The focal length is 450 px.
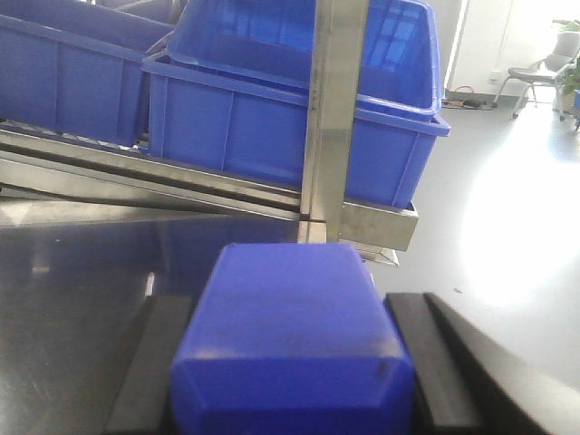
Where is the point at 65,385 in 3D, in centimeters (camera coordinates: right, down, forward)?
(-19.0, 15.5, 38.6)

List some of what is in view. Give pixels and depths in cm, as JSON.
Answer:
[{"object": "large blue bin", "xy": [273, 119], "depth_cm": 71.3}]

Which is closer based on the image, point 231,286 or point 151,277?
point 231,286

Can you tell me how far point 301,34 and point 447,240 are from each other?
1.690 meters

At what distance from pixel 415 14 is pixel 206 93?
18.98 inches

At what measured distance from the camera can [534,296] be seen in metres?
1.953

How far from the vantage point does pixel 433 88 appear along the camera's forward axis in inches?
29.64

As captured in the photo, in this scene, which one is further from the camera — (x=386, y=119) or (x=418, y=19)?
(x=418, y=19)

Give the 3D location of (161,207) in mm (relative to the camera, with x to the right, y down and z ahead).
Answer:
(-200, 6, 705)

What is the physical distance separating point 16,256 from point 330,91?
0.452 m

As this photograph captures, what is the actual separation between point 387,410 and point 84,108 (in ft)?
2.581

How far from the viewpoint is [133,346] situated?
0.299 ft

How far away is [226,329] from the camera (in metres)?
0.085

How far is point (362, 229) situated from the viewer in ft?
2.501

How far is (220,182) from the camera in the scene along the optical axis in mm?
730

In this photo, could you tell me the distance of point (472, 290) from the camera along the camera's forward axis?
1975mm

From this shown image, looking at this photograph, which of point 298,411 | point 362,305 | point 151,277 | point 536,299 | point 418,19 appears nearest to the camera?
point 298,411

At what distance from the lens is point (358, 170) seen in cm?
74.6
